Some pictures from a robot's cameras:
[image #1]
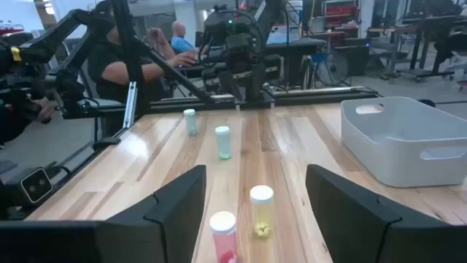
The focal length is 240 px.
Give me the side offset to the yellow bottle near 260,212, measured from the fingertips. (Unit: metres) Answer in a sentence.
The left/right displacement of the yellow bottle near 260,212 relative to the tool tip is 0.020 metres right.

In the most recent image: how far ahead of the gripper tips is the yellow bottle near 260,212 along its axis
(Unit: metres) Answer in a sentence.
Along the tool axis, the yellow bottle near 260,212 sits beyond the tool tip by 0.127 metres.

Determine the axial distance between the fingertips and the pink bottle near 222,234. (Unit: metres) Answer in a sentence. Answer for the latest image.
The gripper's remaining advance to be level with the pink bottle near 222,234 is 0.083 metres.

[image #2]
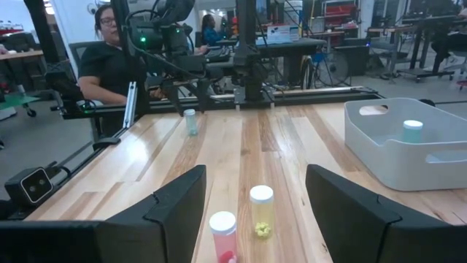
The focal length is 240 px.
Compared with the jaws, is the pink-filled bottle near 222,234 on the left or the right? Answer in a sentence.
Relative to the gripper, the pink-filled bottle near 222,234 is on the left.

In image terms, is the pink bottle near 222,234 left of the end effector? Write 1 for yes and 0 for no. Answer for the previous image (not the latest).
1

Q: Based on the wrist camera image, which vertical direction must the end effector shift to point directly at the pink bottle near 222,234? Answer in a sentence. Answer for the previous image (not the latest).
For the jaws to point directly at the pink bottle near 222,234, the camera frame direction is down.

